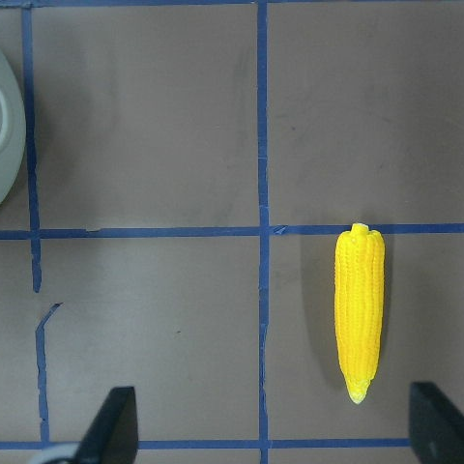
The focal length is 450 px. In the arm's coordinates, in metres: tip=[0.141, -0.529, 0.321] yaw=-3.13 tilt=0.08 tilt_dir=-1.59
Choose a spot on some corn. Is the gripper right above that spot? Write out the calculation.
Corn: at (360, 309)
Going straight down, the gripper lands at: (250, 279)
Error right in the picture ≈ 0.105 m
Error up in the picture ≈ -0.025 m
Picture right, in the arm's axes = (cos(yaw), sin(yaw)) = (cos(-3.13), sin(-3.13)) = (-1.000, -0.012)
Picture up, in the arm's axes = (-sin(yaw), cos(yaw)) = (0.012, -1.000)
Move = error right × picture right + error up × picture up = 0.105 × (-1.000, -0.012) + (-0.025) × (0.012, -1.000) = (-0.105, 0.024) m
New position = tip + move = (0.141, -0.529) + (-0.105, 0.024) = (0.036, -0.505) m
Distance to move = √((-0.105)² + 0.024²) = 0.108 m
Lined up (within 0.02 m)? 0.108 ≥ 0.02, so no
